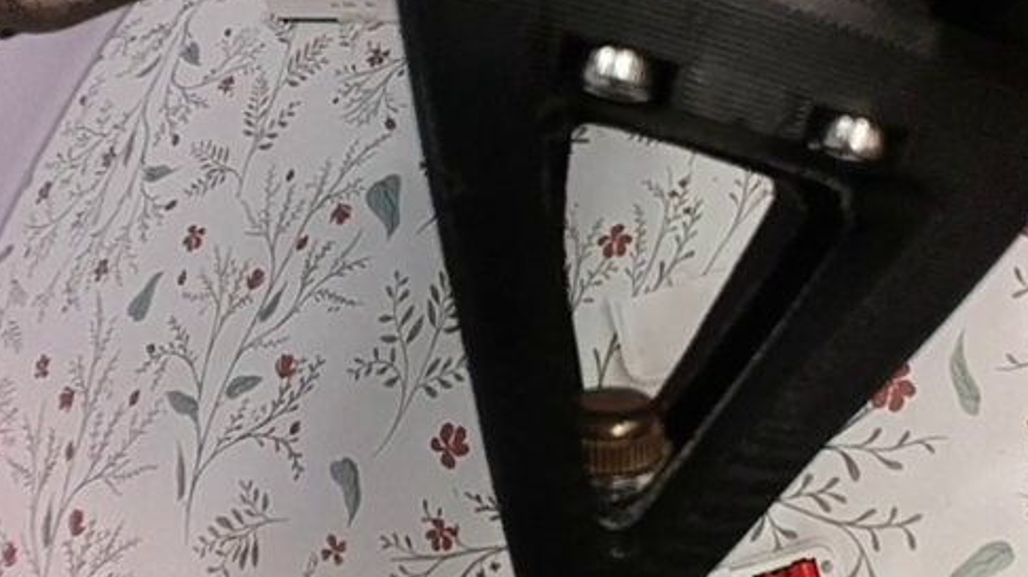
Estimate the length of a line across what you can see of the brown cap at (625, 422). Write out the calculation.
True size ≈ 1.0 cm
Endpoints: (625, 389), (625, 474)
Size in pixels = 474 - 389 = 85 px
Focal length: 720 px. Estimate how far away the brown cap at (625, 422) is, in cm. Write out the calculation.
Depth = focal length * true size / size in pixels = 720 * 1.0 / 85 = 8.5 cm
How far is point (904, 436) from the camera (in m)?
0.235
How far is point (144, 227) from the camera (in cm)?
36.5
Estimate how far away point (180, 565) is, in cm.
27.3
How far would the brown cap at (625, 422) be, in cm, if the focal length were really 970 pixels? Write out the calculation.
Depth = focal length * true size / size in pixels = 970 * 1.0 / 85 = 11.4 cm
